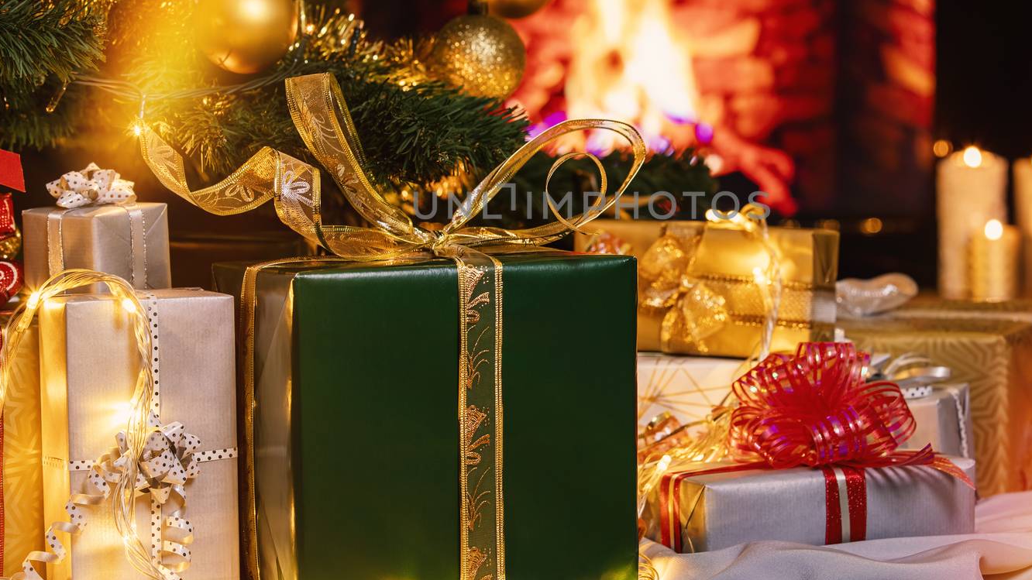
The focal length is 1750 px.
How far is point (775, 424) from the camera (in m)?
0.913
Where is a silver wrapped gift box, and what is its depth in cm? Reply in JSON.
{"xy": [806, 505], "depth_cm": 88.7}
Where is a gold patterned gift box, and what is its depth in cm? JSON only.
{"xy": [723, 284], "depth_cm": 99.4}
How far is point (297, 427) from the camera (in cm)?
77.7
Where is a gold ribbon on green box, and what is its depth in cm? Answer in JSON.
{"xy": [400, 248], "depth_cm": 83.5}
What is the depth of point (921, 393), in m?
1.008
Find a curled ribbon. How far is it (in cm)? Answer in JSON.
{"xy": [363, 191], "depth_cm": 83.5}
